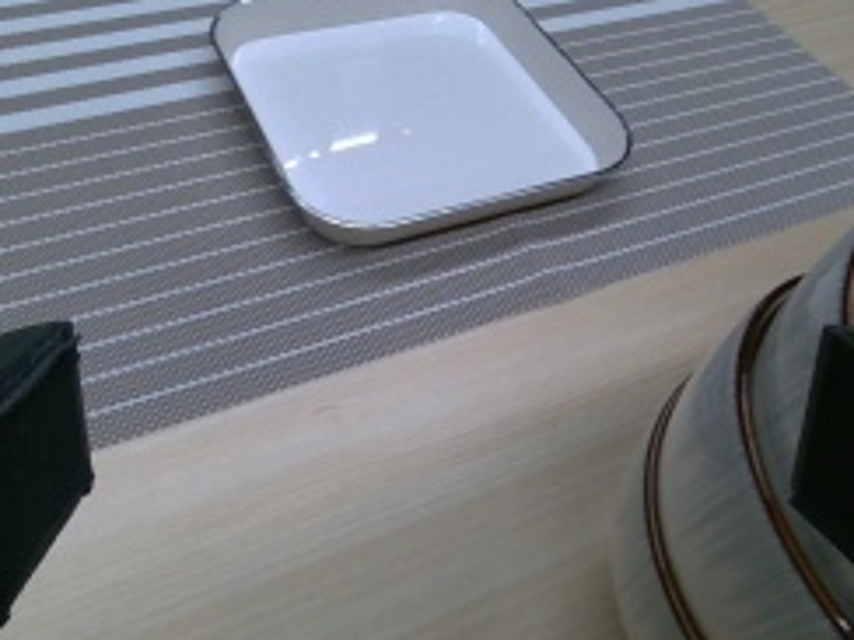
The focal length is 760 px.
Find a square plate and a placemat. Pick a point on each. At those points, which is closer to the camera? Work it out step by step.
Square plate: at (435, 120), depth ≈ 33.9 cm
Placemat: at (89, 208), depth ≈ 28.8 cm
Depths: 28.8 < 33.9
Answer: placemat
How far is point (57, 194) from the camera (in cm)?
29.0
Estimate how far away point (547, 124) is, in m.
0.34
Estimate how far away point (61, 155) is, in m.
0.30
